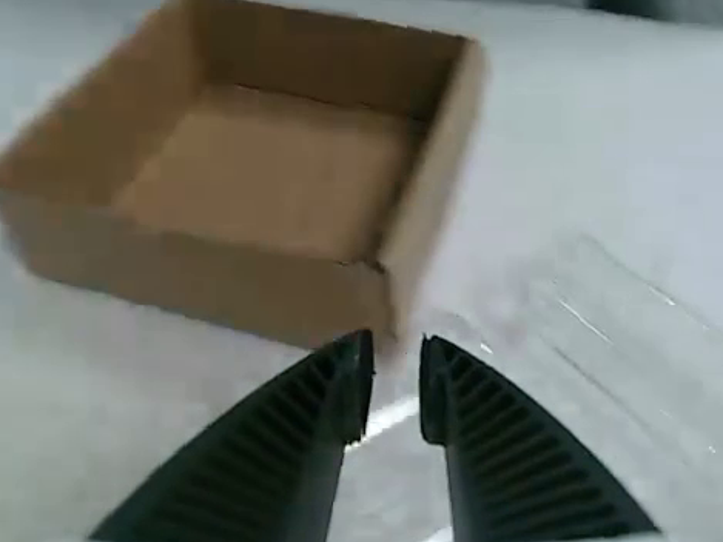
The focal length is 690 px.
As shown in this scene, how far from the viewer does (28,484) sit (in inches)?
9.20

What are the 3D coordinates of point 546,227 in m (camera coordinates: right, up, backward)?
(0.085, 0.020, -0.313)

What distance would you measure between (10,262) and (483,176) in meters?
0.213

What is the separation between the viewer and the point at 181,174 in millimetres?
354

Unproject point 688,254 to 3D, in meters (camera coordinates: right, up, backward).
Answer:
(0.149, 0.007, -0.306)

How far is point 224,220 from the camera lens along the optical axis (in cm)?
33.3

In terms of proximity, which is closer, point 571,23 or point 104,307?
point 104,307

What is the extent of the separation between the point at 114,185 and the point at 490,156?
0.183 metres

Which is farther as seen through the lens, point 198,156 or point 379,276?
point 198,156

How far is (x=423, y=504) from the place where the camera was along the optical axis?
22.6cm

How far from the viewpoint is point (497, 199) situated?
0.326 m

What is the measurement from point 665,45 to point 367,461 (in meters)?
0.345

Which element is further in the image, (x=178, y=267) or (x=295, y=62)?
(x=295, y=62)

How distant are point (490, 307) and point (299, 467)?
0.194 meters

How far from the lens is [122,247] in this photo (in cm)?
27.0

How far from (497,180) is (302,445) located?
25.4 cm

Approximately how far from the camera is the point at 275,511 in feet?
0.293

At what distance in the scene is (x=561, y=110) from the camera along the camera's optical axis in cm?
38.7

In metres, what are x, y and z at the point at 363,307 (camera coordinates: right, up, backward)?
(0.001, -0.013, -0.251)

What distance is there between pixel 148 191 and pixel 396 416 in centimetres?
17.8

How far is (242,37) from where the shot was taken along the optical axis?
14.52 inches
